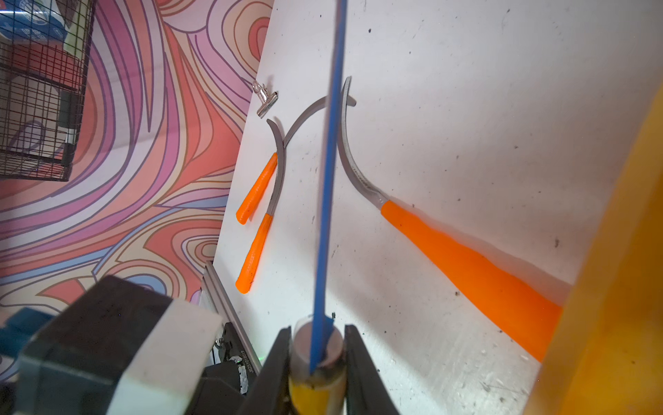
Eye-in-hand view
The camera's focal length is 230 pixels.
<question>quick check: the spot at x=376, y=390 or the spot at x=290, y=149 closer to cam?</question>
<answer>The spot at x=376, y=390.</answer>
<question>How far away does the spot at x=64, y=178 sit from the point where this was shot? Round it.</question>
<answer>Approximately 0.33 meters.</answer>
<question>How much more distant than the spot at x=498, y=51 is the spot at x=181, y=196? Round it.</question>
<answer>Approximately 0.36 meters.</answer>
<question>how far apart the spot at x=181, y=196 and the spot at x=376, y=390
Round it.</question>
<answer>Approximately 0.58 meters.</answer>
